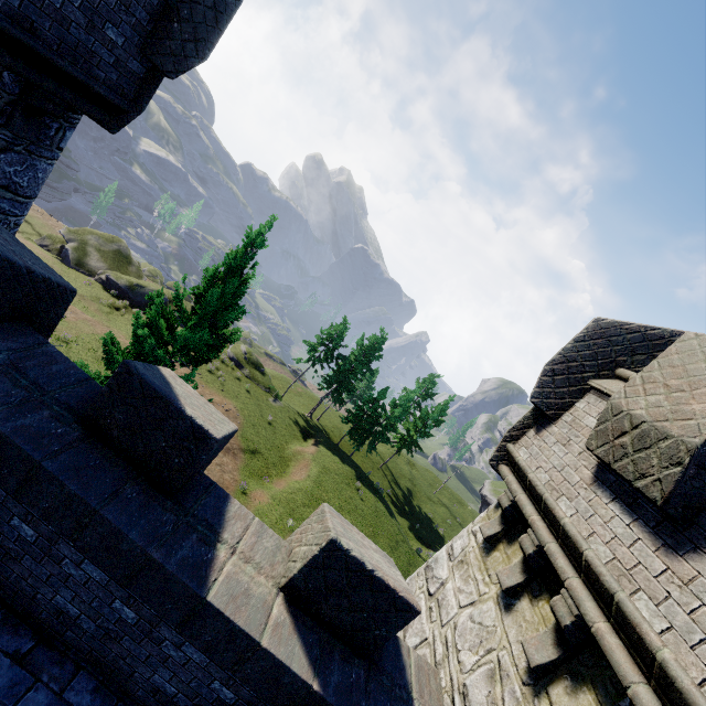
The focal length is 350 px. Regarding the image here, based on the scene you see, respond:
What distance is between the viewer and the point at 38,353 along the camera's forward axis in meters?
4.35

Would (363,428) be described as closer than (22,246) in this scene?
No

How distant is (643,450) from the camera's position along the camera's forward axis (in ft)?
12.1

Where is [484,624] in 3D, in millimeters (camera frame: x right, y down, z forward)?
(1796, 3704, 4809)

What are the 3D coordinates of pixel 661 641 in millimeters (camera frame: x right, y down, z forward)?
(2451, 2294, 2807)

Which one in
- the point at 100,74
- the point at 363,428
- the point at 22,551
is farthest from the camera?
the point at 363,428

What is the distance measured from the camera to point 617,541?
12.1ft

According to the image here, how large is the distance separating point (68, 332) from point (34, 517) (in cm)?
3112

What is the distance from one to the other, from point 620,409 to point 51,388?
6690 mm

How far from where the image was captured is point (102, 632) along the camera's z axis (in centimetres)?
371

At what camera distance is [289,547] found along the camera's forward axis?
4.72 metres

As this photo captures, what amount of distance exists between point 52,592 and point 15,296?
335cm

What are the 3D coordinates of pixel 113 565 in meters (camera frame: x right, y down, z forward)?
(-2.40, 2.12, 3.53)

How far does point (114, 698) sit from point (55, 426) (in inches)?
117

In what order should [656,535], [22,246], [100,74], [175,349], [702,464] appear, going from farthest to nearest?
1. [175,349]
2. [100,74]
3. [22,246]
4. [656,535]
5. [702,464]

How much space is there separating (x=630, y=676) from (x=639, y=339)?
449cm

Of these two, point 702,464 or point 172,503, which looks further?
point 172,503

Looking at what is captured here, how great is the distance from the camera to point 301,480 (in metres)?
29.2

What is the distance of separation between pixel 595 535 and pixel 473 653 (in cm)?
234

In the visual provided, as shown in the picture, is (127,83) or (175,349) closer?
(127,83)

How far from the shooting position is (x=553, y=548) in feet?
14.1

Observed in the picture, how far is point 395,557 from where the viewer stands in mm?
27875

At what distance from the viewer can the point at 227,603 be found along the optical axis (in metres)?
3.58
